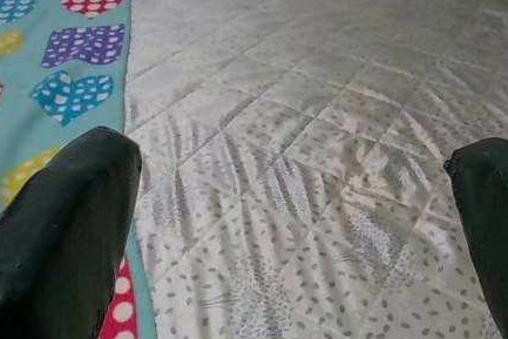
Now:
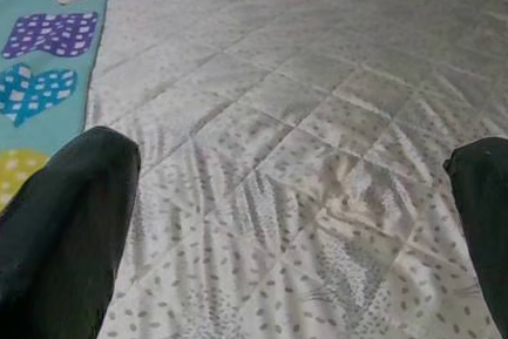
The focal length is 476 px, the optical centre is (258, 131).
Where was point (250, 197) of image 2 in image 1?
[280, 178]
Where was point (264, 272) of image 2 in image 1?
[299, 240]
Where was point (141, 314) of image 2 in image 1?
[194, 278]
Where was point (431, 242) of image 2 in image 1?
[445, 209]
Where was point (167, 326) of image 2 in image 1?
[218, 287]
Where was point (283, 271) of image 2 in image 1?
[316, 238]
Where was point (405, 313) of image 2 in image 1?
[427, 269]
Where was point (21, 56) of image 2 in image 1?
[60, 65]
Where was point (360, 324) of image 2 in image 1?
[388, 279]
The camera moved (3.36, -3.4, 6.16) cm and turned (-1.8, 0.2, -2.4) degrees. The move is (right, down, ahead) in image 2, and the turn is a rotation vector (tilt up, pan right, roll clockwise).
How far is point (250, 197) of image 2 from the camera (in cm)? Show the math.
Match in image 1: (280, 178)
Lens distortion: small
With the camera's turn undone = (280, 178) rotated by (1.8, -0.2, 2.4) degrees = (277, 164)
Shift in y = 164 - 197 = -33 px
Pixels from centre = 164 - 131 = 33 px
Depth = (focal length × move down - pixels from centre × move ahead) / shift = (476 × (-3.4) - 33 × 6.16) / (-33) = (-1618.4 - 203.28) / (-33) = -1821.68 / (-33) = 55.2 cm
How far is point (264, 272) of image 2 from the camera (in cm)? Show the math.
Match in image 1: (299, 240)
Lens distortion: small
With the camera's turn undone = (299, 240) rotated by (1.8, -0.2, 2.4) degrees = (293, 226)
Shift in y = 226 - 272 = -46 px
Pixels from centre = 226 - 131 = 95 px
Depth = (focal length × move down - pixels from centre × move ahead) / shift = (476 × (-3.4) - 95 × 6.16) / (-46) = (-1618.4 - 585.2) / (-46) = -2203.6 / (-46) = 47.9 cm
